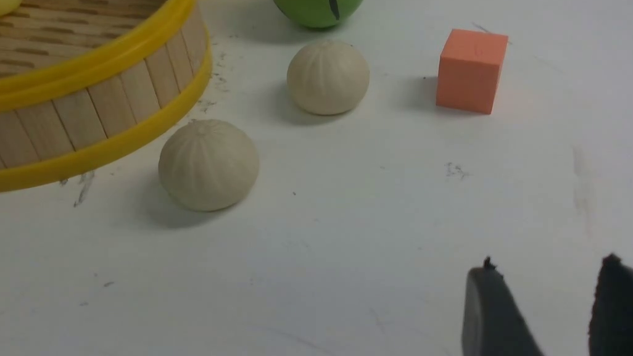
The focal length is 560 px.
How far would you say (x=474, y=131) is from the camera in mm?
326

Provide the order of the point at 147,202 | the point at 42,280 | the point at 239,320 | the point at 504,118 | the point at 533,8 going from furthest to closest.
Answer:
the point at 533,8
the point at 504,118
the point at 147,202
the point at 42,280
the point at 239,320

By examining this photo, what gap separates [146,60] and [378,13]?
195mm

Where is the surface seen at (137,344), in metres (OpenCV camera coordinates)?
(-0.078, 0.073, 0.247)

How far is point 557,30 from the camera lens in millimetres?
395

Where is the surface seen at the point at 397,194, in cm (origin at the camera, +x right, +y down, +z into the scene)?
(4.3, 0.9, 29.6)

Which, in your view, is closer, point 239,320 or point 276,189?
point 239,320

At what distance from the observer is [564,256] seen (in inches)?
10.27

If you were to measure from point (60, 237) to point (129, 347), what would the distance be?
82 mm

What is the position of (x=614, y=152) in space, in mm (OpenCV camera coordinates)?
(163, -14, 306)

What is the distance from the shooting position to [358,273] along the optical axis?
26.3cm

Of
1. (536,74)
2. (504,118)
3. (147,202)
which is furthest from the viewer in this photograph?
(536,74)

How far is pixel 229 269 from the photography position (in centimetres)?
27.1

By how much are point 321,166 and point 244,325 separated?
105 mm

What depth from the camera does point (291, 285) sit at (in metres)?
0.261

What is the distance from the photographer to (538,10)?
416 mm

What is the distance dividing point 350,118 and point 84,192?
15.9 centimetres

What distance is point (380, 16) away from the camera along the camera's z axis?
0.428 meters

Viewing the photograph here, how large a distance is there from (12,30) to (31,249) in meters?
0.188

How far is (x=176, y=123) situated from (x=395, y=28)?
0.177 meters

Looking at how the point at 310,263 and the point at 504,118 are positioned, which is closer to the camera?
the point at 310,263

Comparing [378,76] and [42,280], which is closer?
[42,280]

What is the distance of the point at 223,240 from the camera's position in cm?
28.4
